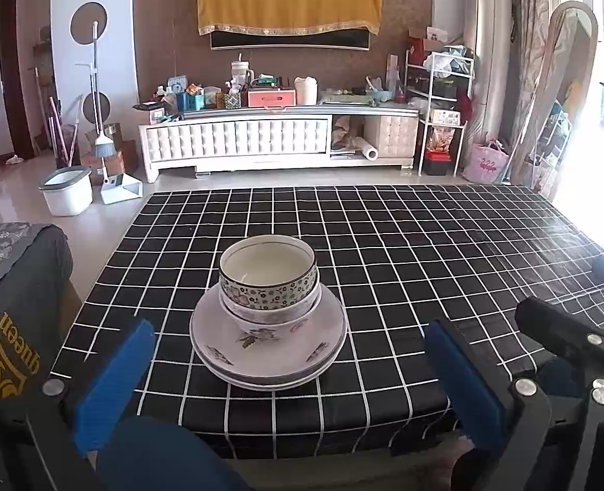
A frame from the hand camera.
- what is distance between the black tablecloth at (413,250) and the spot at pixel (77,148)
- 2277 millimetres
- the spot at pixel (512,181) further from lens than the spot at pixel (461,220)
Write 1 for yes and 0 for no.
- 1
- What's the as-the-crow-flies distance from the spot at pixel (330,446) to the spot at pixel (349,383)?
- 82 millimetres
